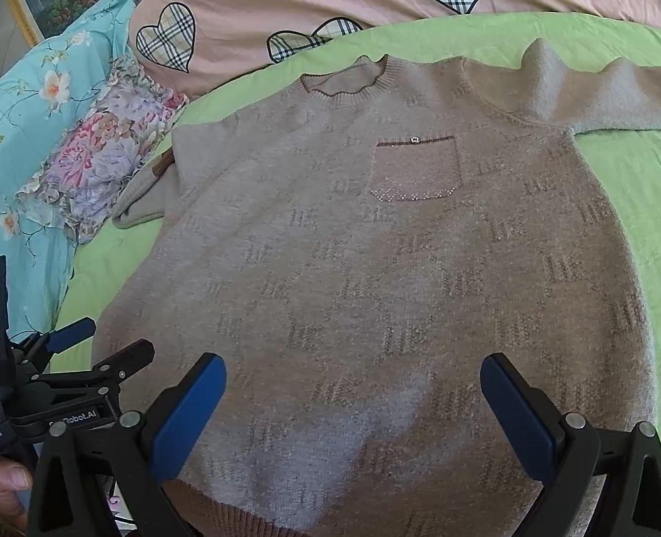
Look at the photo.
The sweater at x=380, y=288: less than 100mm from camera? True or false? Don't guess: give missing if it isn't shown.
False

